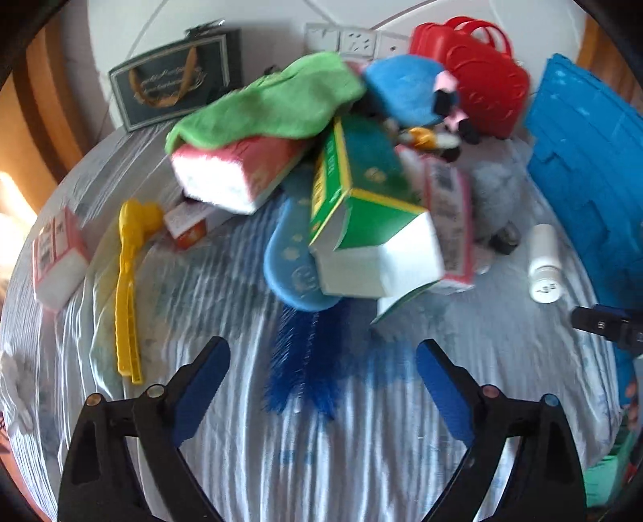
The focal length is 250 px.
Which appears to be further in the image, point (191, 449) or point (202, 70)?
point (202, 70)

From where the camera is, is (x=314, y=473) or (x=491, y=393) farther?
(x=314, y=473)

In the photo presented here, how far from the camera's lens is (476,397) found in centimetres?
6.0

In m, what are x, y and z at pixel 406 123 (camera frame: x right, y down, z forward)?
(0.103, -0.171, 0.242)

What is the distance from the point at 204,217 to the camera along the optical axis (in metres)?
0.22

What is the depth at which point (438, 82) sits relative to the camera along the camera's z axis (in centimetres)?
17.9

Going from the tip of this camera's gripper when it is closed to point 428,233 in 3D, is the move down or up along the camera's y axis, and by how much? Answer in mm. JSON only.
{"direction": "up", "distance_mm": 56}

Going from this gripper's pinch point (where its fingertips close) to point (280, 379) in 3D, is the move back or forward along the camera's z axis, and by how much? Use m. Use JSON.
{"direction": "forward", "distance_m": 0.036}

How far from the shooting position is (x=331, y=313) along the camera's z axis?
7.31 inches

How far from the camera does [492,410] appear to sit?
5.2 centimetres

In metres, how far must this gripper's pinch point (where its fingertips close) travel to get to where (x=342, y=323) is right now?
0.06

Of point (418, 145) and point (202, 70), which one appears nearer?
point (418, 145)

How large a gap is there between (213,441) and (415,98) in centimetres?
36.9

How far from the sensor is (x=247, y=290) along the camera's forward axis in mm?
201

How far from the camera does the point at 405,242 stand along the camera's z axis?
0.481 ft

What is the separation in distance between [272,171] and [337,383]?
17.0 centimetres

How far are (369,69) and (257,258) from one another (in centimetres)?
25.7

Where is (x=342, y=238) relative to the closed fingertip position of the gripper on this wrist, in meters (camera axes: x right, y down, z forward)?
(0.015, -0.054, 0.023)

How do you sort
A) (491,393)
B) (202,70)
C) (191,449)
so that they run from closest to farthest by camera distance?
(491,393), (191,449), (202,70)

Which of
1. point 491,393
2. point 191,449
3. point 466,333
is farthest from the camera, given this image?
point 466,333

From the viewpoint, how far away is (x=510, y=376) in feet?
0.55

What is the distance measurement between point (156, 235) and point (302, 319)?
0.594 ft

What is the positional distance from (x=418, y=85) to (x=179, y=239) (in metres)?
0.29

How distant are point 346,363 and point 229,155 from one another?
17.5 cm

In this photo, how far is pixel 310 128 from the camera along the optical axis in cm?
18.3

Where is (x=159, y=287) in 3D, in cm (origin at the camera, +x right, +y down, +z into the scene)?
(-14.8, 1.7, 19.5)

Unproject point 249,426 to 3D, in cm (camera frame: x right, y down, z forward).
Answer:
(-5.0, 11.3, 14.6)
